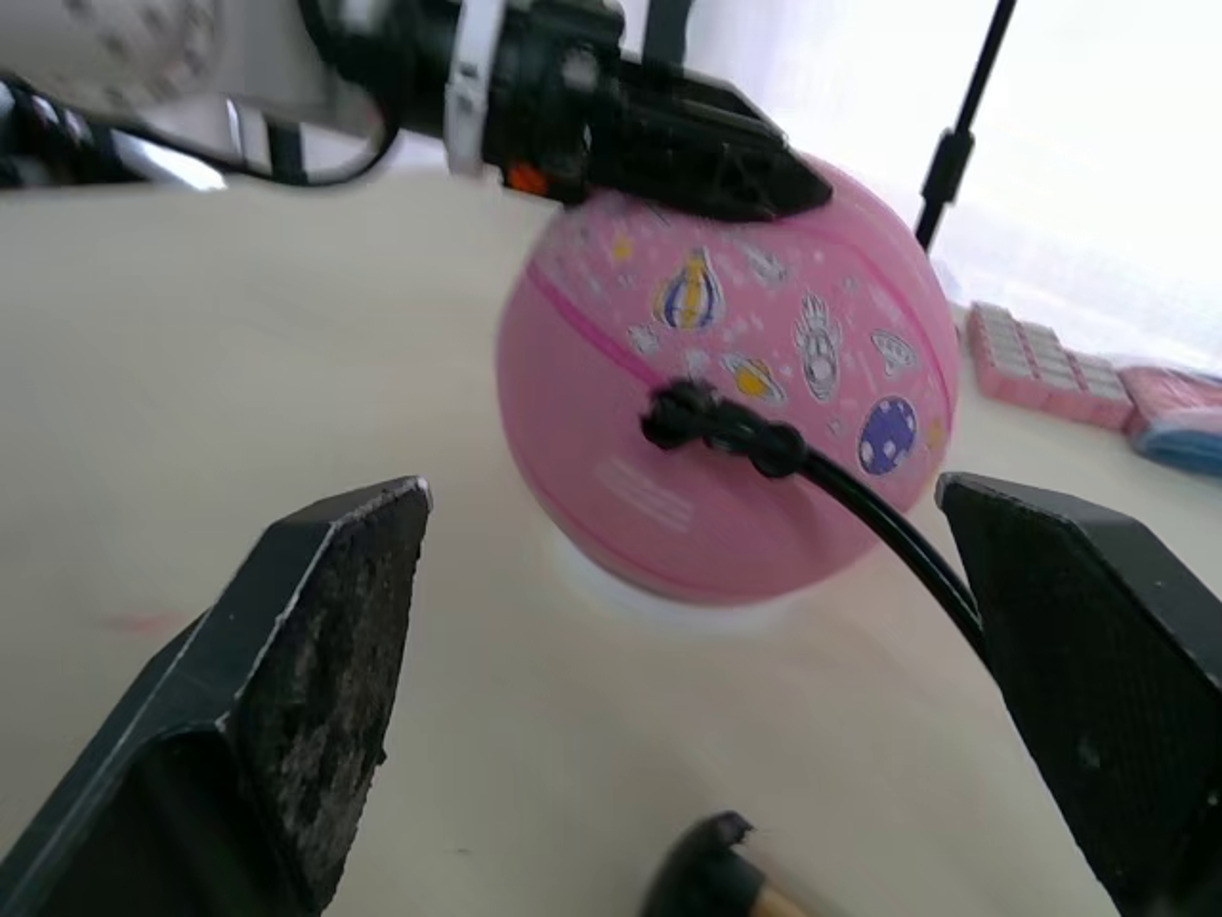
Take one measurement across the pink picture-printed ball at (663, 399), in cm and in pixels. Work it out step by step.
Physical span ≈ 14.7 cm
Opposite edges: (502, 421), (957, 361)
Span in the image = √((957 − 502)² + (421 − 361)²) = 459 px
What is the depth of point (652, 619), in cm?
29.3
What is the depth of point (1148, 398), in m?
0.51
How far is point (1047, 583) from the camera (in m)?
0.08
